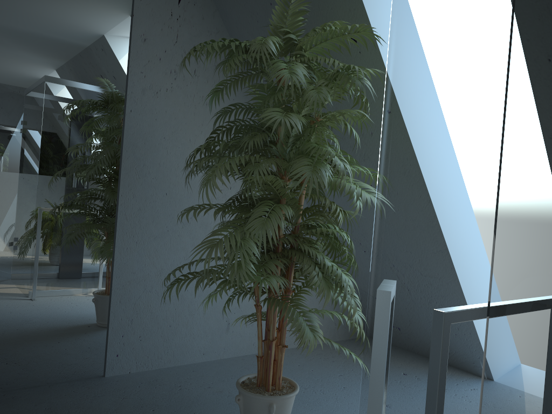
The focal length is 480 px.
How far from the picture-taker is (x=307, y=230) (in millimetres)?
2128

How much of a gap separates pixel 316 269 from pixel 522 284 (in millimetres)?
1511

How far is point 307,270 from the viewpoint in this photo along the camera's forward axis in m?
1.93

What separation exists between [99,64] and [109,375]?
69.7 inches

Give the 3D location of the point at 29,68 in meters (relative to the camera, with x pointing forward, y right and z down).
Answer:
(2.45, -1.26, -0.71)

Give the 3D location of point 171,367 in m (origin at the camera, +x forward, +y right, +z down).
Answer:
(2.99, -0.65, 1.00)

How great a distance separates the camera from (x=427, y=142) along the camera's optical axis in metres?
0.46

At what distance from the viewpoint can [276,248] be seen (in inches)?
81.5

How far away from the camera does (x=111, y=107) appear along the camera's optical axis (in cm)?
271

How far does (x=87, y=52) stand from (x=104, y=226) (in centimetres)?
96

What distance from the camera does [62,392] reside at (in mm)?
2497

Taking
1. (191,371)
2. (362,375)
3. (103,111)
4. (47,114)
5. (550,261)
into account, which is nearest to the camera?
(550,261)

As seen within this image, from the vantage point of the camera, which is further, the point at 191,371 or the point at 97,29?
the point at 191,371

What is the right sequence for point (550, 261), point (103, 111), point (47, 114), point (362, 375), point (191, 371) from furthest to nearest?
point (191, 371) → point (103, 111) → point (47, 114) → point (362, 375) → point (550, 261)

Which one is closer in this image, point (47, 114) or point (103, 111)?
point (47, 114)

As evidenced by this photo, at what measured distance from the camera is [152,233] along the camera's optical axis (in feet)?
9.44

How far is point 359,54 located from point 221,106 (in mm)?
1034

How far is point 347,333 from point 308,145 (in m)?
2.52

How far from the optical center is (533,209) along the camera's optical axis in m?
0.44

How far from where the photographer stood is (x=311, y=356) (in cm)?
343

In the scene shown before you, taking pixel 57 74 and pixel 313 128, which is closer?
pixel 313 128

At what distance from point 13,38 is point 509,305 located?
8.71 ft

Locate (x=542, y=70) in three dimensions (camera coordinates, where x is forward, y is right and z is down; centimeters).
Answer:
(44, 24, -12)
